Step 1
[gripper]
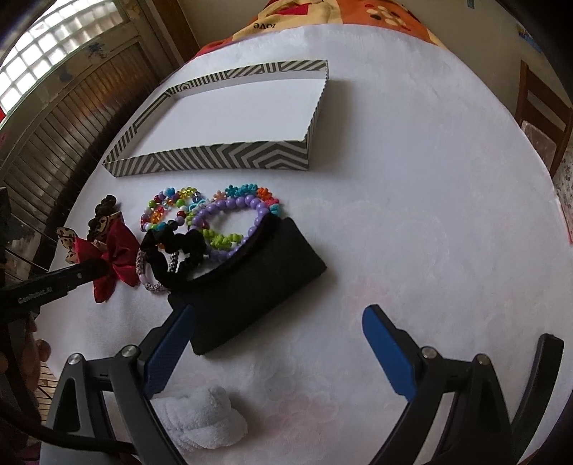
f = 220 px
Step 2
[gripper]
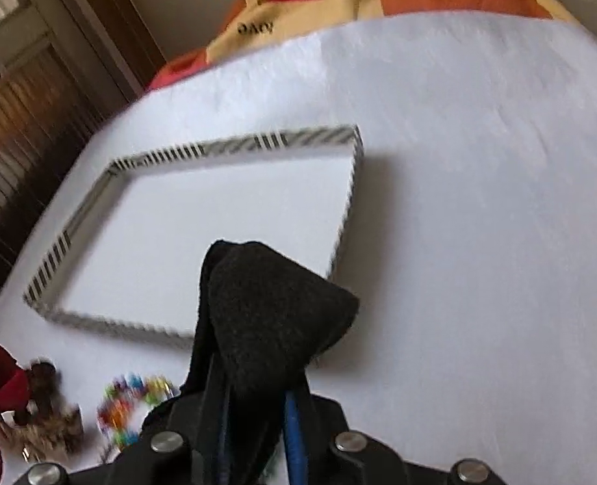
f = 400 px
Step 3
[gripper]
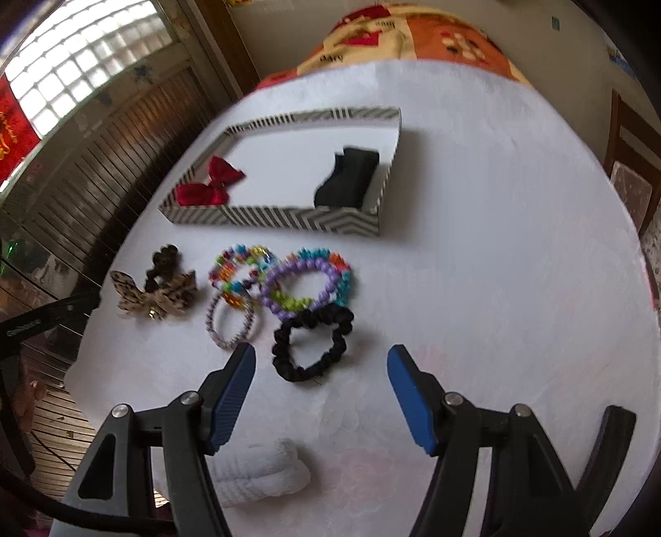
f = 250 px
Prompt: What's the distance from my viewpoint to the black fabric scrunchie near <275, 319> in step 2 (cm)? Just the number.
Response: 11.7

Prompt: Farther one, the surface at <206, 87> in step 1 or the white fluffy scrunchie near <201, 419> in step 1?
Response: surface at <206, 87> in step 1

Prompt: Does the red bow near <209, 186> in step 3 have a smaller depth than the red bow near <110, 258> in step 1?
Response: no

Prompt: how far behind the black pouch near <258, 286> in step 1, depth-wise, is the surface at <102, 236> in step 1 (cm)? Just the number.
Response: 6.8

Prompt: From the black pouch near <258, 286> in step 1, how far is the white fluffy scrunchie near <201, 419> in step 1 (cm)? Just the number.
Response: 9.3

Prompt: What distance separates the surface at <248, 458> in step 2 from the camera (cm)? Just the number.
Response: 9.8

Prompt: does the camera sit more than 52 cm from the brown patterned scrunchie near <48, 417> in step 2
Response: no

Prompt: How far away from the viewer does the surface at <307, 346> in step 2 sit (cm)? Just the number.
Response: 11.4

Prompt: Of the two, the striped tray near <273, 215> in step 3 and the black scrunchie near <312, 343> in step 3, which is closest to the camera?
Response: black scrunchie

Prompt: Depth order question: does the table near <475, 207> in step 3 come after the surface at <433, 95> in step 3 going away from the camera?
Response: no

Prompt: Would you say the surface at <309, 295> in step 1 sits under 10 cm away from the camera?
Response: no

